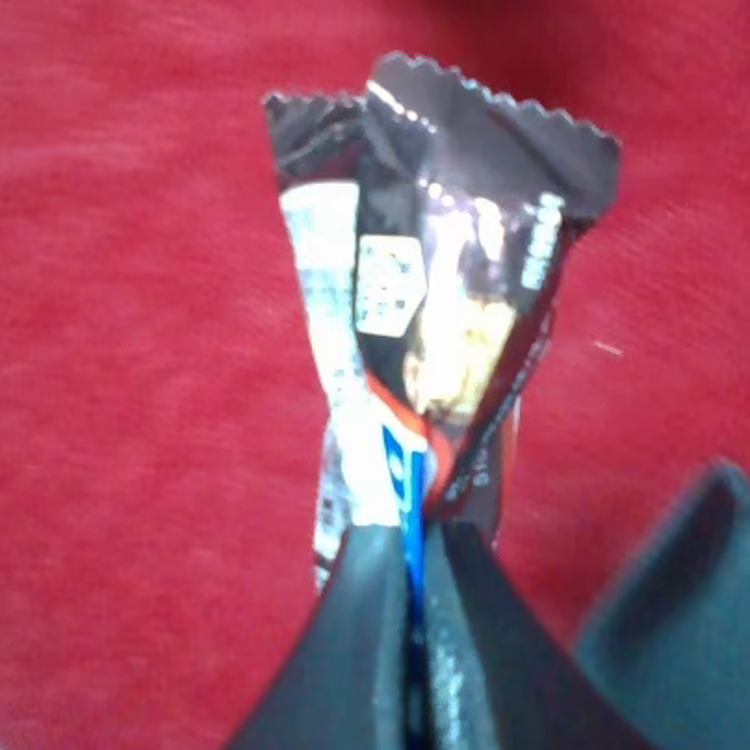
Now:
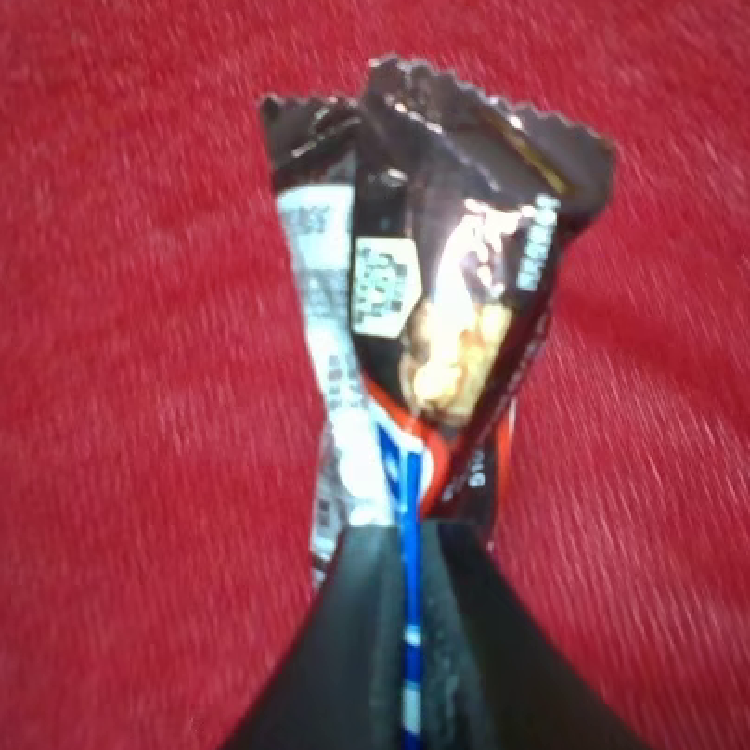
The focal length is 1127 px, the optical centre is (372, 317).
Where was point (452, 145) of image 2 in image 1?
moved
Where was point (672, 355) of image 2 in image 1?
out of view
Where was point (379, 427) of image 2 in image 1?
moved
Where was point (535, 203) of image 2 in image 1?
moved
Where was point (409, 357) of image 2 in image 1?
moved
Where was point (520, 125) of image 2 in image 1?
moved
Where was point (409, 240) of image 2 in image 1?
moved
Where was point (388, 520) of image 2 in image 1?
moved
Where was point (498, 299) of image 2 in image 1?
moved
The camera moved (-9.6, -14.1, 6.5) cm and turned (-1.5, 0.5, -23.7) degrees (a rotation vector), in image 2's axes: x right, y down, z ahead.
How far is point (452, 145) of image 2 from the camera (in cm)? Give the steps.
Same point in image 1: it moved, so can't triangulate
Estimated depth ≈ 11.7 cm
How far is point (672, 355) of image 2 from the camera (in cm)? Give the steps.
Same point in image 1: out of view, so can't triangulate
Estimated depth ≈ 23.1 cm
